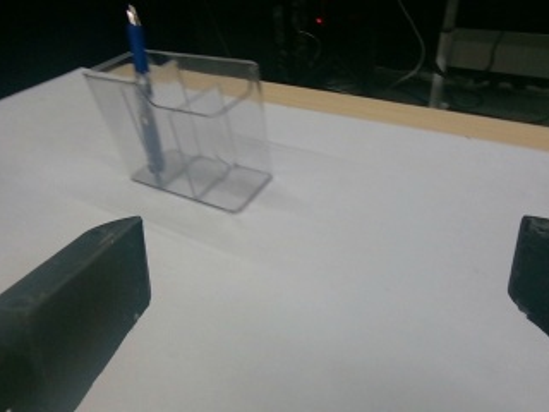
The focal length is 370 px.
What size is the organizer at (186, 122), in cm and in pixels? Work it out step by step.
True span ≈ 12.0 cm
Edge pixels: (169, 54), (188, 197)
Apparent span = √((188 − 169)² + (197 − 54)²) = 144 px
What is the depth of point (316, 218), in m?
0.287
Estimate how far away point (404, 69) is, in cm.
179.6
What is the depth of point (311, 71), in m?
1.964
